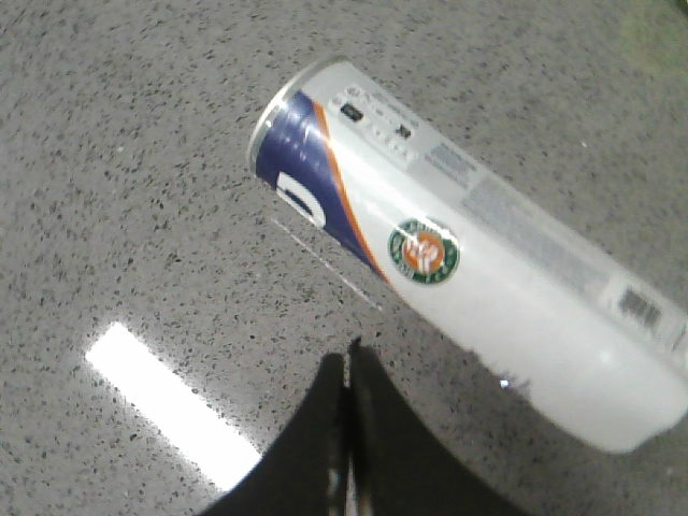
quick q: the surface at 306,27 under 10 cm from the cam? nope
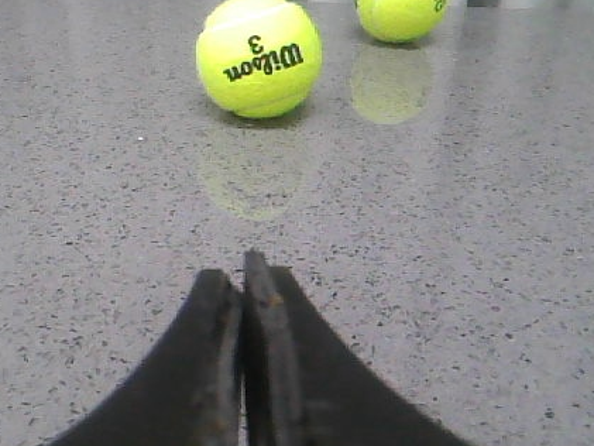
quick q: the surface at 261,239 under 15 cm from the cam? nope
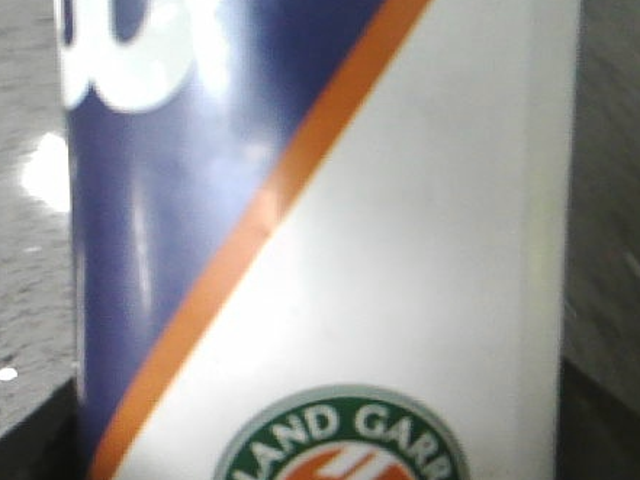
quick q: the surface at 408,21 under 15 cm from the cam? yep
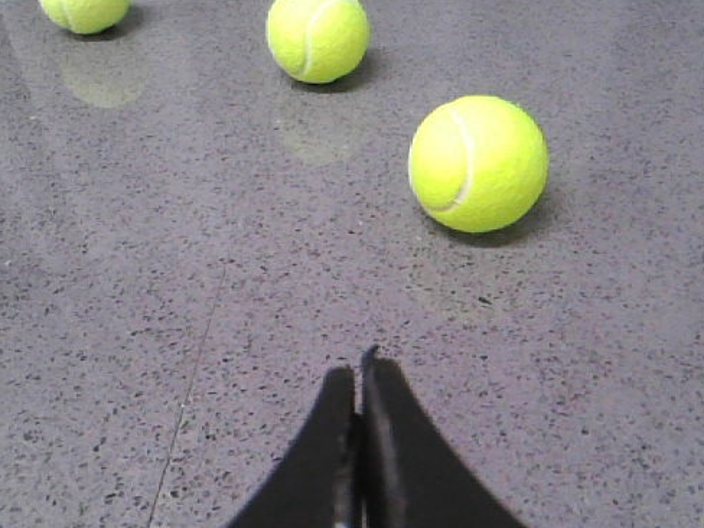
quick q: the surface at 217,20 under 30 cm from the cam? nope
